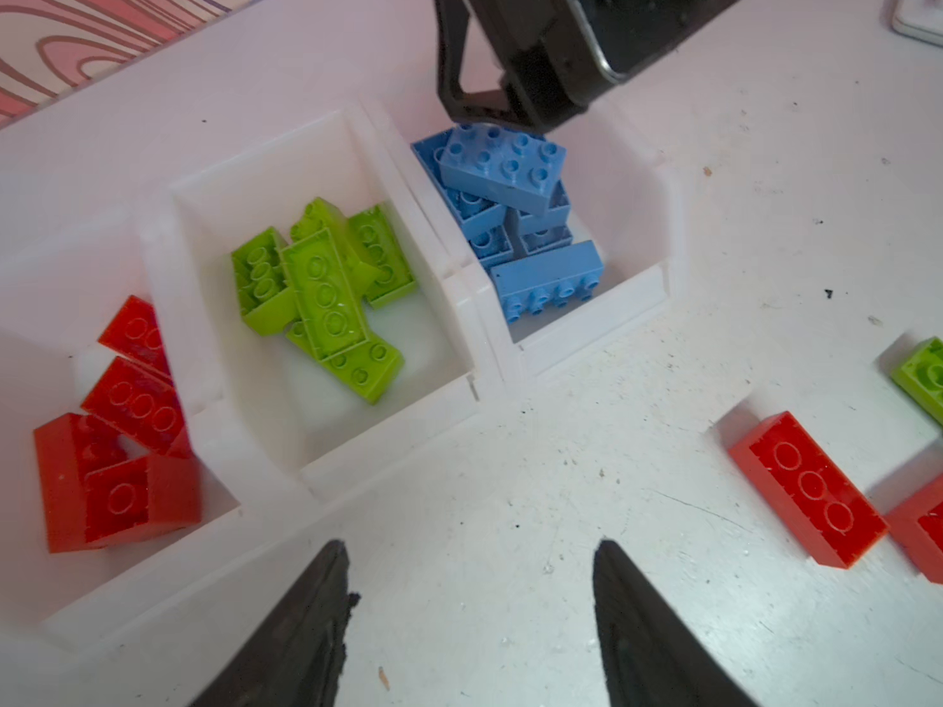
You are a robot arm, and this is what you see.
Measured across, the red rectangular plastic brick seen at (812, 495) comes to 4 centimetres.
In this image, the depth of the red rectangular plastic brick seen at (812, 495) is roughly 21 centimetres.
